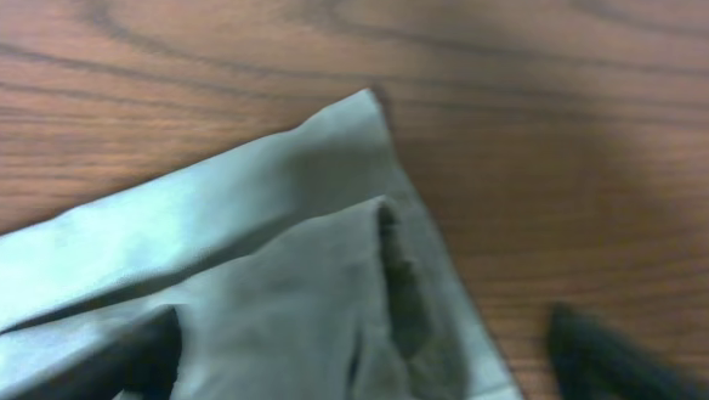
From the viewpoint of this photo, pixel (x=637, y=241) is 171mm away.
Measured from the camera, pixel (x=115, y=106) is 179mm away.
The distance between the camera and pixel (x=324, y=51) comes out to 186mm.
Along the camera's viewing axis, pixel (x=493, y=192) is 175mm out.
The 3D distance between pixel (x=637, y=241) and pixel (x=455, y=142) comes to 91mm.
Looking through the camera, pixel (x=244, y=69) is about 184mm away.
